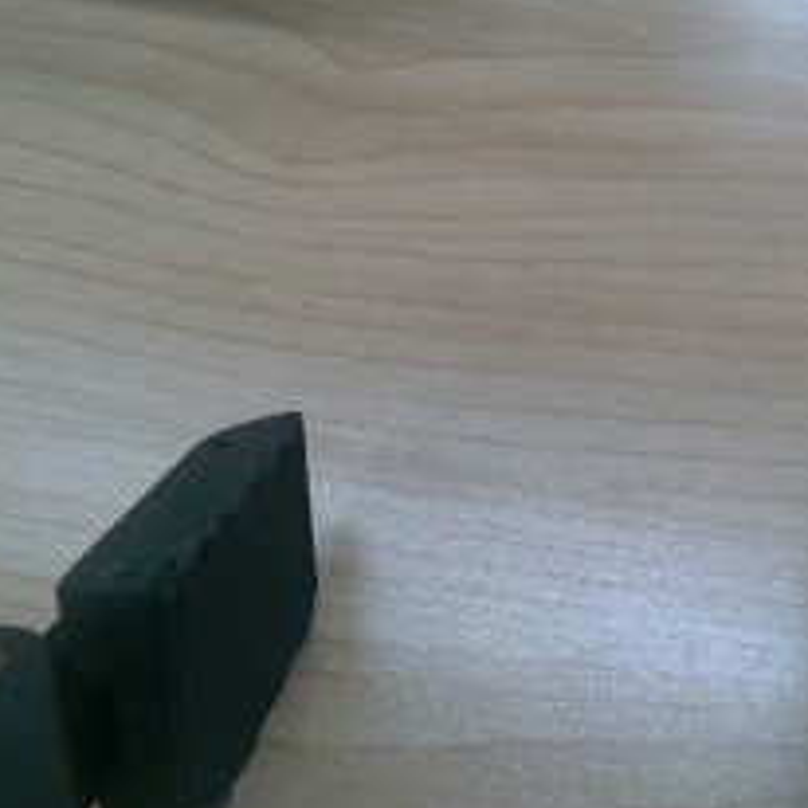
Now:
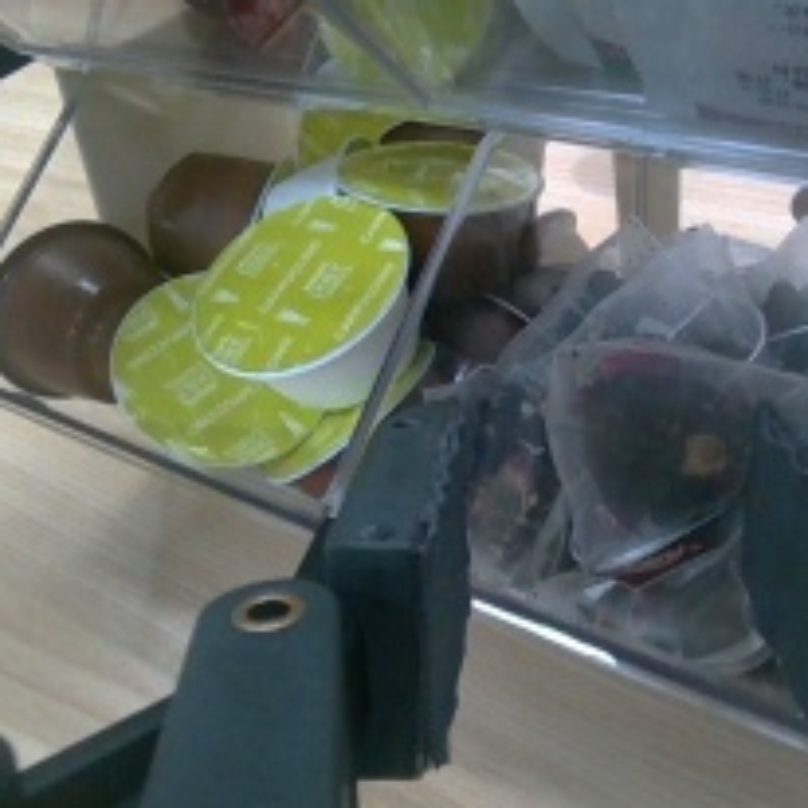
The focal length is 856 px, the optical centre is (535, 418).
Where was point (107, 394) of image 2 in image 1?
out of view
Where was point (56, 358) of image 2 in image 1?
out of view
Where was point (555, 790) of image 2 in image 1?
out of view
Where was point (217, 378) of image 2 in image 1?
out of view
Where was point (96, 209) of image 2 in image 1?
out of view
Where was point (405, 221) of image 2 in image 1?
out of view
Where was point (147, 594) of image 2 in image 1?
out of view
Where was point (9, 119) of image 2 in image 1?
out of view
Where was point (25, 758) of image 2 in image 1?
out of view
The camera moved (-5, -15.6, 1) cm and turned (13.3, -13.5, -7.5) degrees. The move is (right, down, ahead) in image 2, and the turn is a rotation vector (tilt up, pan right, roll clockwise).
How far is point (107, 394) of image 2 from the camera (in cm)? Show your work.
In image 1: out of view, so can't triangulate
Estimated depth: about 21.7 cm
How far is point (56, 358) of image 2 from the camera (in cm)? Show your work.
In image 1: out of view, so can't triangulate
Estimated depth: about 22.1 cm
